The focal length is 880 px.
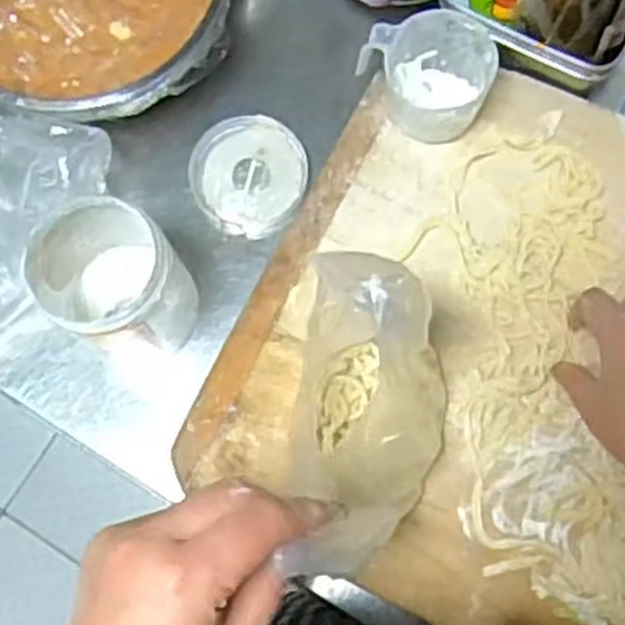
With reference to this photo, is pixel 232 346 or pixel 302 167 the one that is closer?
pixel 232 346

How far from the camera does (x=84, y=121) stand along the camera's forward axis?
0.617m

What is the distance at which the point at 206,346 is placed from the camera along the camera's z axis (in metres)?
0.625

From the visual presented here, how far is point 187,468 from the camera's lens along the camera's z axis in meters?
0.563

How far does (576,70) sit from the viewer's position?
0.598 m

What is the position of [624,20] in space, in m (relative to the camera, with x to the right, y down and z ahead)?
(0.201, -0.188, 0.561)

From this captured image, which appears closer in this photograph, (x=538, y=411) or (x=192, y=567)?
(x=192, y=567)

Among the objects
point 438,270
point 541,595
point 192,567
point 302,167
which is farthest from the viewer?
point 302,167

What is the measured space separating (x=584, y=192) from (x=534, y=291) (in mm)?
76

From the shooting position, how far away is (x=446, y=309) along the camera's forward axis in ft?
1.901

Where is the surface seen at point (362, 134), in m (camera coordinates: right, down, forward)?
(0.035, -0.125, 0.616)

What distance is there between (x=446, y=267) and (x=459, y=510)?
158 millimetres

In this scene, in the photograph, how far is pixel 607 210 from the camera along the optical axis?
592 millimetres

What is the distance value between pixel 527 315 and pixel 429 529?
152 mm

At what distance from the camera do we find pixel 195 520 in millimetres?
332

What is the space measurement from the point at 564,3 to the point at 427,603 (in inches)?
15.91

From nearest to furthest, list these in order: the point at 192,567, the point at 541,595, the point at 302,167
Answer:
the point at 192,567 → the point at 541,595 → the point at 302,167

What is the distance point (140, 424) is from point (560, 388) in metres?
0.286

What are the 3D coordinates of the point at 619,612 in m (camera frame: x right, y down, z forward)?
(0.185, 0.181, 0.526)

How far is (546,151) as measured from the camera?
1.968 feet

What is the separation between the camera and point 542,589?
53.2 centimetres

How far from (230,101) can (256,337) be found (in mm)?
210

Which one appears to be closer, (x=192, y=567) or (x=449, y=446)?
(x=192, y=567)
